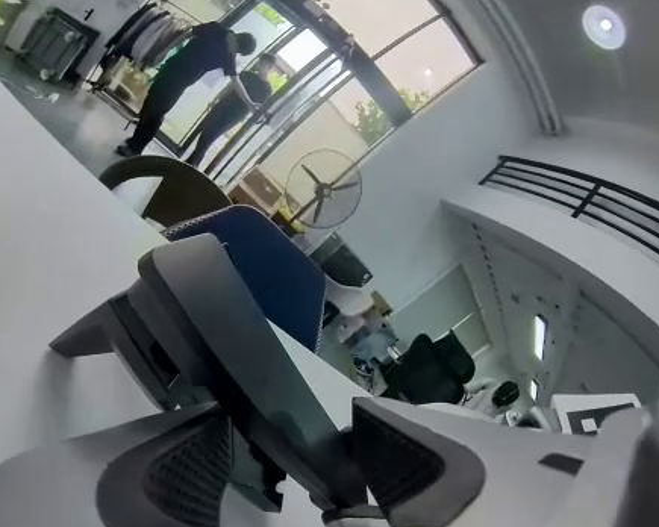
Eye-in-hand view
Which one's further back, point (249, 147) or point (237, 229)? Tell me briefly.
Point (249, 147) is farther.
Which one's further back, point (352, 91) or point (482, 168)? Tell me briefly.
Point (482, 168) is farther.
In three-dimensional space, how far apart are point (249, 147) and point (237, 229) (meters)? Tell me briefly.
Around 2.76 m.
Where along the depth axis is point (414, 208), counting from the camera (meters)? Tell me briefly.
Roughly 3.15 m.
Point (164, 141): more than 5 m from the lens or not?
No.
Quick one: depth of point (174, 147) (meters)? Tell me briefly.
Its depth is about 2.43 m.
